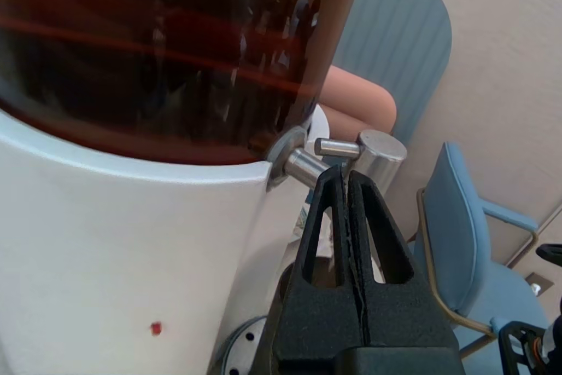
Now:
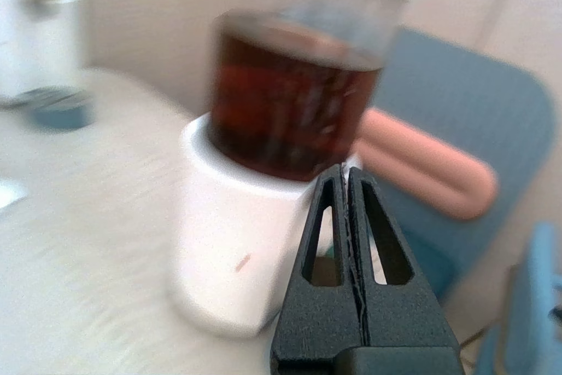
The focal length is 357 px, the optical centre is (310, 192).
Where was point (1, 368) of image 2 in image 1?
out of view
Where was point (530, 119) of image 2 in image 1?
[426, 33]
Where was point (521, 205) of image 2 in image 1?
[420, 127]
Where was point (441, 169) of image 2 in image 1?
[340, 98]
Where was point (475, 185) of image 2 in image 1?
[377, 112]
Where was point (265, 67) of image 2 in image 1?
out of view
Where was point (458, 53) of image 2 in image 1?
out of view
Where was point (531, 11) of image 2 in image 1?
out of view
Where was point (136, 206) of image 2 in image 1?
out of view
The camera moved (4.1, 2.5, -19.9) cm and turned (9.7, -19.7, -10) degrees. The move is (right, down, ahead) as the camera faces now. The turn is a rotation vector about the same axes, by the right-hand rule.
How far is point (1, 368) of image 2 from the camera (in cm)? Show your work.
Same point in image 1: out of view, so can't triangulate
Depth by eye ≈ 38.7 cm
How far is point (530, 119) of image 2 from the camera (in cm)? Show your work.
Same point in image 1: (426, 33)
Lens distortion: small
With the camera's turn undone = (426, 33) rotated by (-9.7, 19.7, 10) degrees = (599, 113)
Shift in x = 599 - 530 = 69 px
Pixels from centre = 599 - 310 = 289 px
Depth = (focal length · move right - pixels from centre · move ahead) / shift = (357 · 4.1 - 289 · (-19.9)) / 69 = (1463.7 - (-5751.1)) / 69 = 7214.8 / 69 = 104.6 cm
